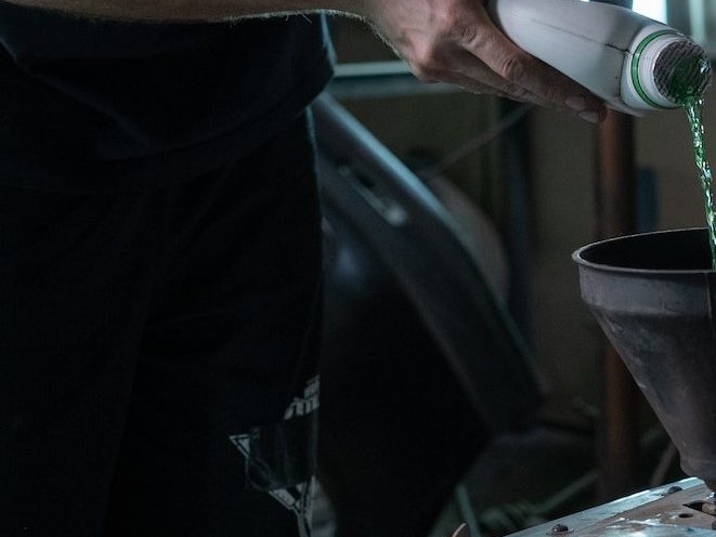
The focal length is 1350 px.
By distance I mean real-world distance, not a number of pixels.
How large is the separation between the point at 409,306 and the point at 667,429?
146cm

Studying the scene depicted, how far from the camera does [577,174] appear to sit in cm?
396

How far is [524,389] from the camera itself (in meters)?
2.49

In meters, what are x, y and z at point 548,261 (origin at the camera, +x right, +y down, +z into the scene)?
(0.58, -0.02, 4.11)

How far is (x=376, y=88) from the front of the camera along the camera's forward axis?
9.90 ft

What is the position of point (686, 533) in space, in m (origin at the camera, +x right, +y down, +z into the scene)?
(0.23, 0.19, 0.93)

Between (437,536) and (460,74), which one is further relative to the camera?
(437,536)

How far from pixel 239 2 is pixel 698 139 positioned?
0.37 m

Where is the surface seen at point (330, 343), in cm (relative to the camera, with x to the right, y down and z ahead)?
(-5, 13, 238)

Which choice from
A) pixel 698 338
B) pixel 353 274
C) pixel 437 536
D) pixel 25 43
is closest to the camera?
pixel 698 338

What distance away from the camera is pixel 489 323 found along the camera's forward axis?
2.49m

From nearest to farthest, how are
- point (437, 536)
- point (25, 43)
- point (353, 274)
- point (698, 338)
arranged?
point (698, 338), point (25, 43), point (353, 274), point (437, 536)

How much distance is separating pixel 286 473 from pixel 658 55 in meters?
0.70

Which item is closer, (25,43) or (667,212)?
(25,43)

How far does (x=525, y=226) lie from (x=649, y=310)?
323cm

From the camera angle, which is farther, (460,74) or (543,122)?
(543,122)

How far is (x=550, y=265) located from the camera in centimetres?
411

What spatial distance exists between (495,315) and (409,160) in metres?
1.83

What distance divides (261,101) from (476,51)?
39 centimetres

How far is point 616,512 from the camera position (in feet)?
3.35

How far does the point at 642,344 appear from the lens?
0.92m

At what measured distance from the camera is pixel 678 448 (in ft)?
3.18

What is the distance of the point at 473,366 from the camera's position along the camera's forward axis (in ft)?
7.97
